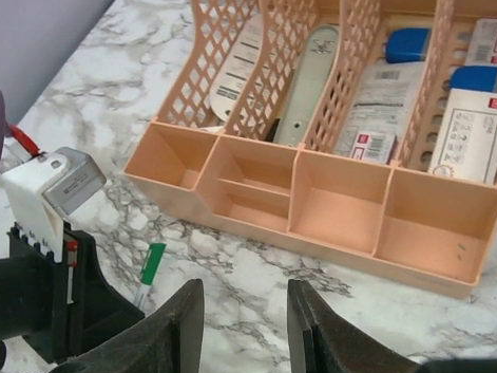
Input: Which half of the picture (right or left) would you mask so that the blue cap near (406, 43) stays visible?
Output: left
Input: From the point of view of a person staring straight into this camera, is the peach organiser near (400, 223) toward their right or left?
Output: left
